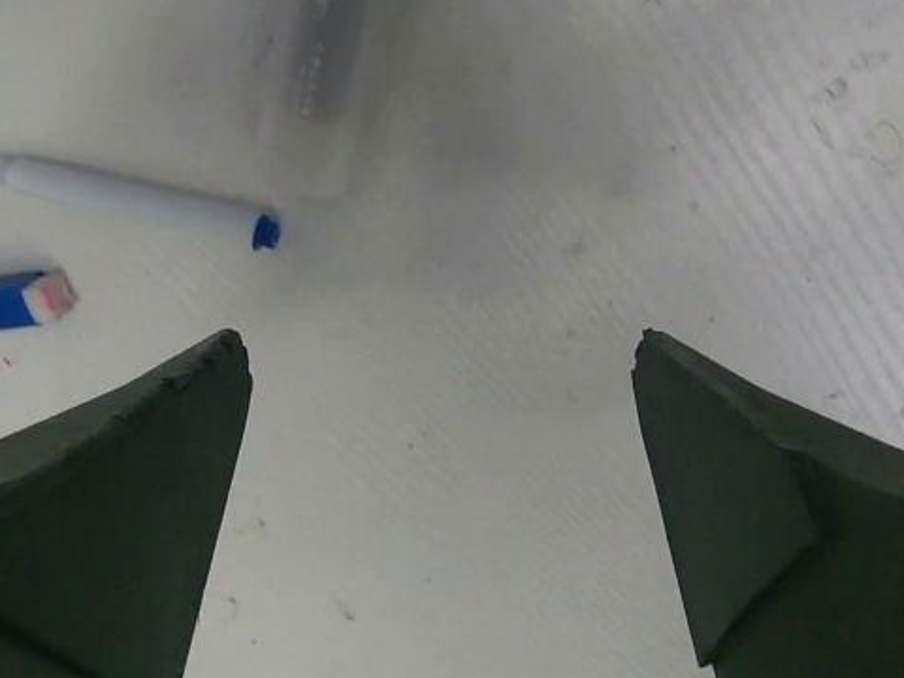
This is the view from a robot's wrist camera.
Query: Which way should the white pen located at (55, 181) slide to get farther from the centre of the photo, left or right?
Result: left
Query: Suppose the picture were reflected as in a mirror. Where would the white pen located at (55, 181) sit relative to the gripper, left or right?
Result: right
